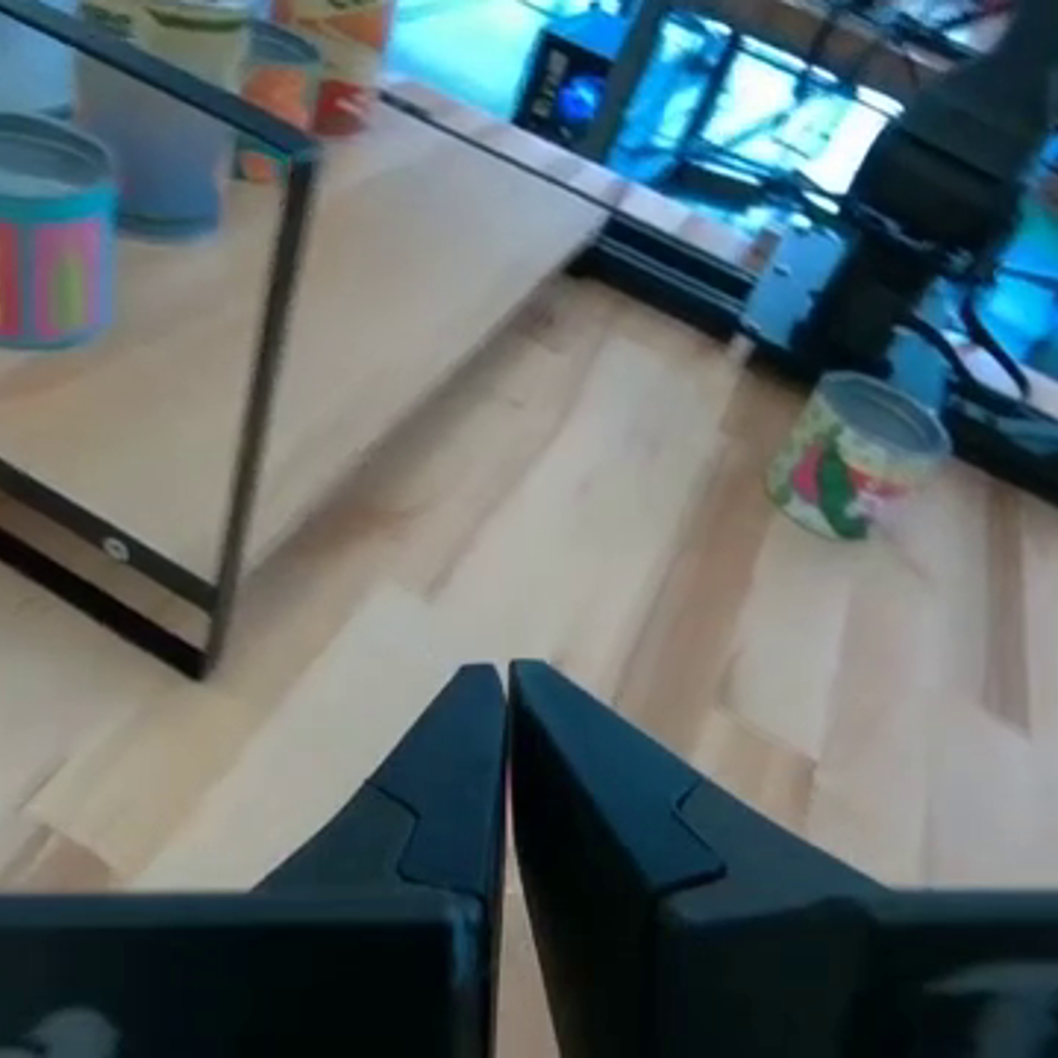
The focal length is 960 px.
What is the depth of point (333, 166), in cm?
51.2
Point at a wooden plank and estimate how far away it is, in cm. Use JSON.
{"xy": [442, 236], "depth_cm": 49.1}
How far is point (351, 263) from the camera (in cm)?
44.3
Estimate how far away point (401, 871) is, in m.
0.06
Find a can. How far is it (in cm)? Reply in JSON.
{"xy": [10, 166], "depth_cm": 32.0}
